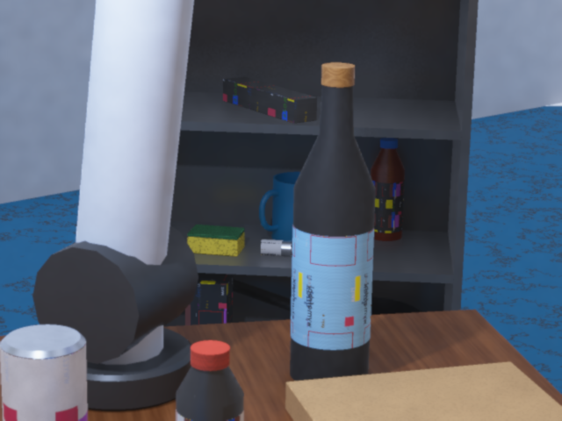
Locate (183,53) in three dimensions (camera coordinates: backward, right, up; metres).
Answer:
(-1.208, -0.084, 0.136)

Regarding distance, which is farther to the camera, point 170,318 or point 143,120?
point 170,318

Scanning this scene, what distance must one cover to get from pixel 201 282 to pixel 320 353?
1009 mm

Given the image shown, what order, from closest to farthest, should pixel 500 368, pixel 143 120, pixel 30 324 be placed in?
pixel 143 120 → pixel 500 368 → pixel 30 324

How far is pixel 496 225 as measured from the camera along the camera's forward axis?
13.893 feet

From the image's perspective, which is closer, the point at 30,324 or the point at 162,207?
the point at 162,207

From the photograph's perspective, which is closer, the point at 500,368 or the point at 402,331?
the point at 500,368

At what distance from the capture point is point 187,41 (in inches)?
47.73

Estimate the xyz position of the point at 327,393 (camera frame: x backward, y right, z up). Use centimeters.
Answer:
(-123.4, 4.2, -16.2)

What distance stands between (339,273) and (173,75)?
0.787 feet

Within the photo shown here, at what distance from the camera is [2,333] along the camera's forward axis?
3279mm

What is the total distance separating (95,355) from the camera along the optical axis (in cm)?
124.8

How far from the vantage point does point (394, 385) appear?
4.114 ft

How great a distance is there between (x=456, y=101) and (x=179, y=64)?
121.2cm

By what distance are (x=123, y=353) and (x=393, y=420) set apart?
0.820 ft

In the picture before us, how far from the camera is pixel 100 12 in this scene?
118.9 centimetres

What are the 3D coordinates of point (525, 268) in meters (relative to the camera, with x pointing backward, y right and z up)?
(-3.832, 0.672, -0.160)

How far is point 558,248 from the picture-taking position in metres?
4.020

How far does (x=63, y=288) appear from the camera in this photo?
4.080 ft

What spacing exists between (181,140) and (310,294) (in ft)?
3.910

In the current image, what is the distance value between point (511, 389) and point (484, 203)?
326.1 cm

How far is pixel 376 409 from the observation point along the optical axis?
120.3cm

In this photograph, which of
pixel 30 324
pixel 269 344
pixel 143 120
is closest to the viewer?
pixel 143 120
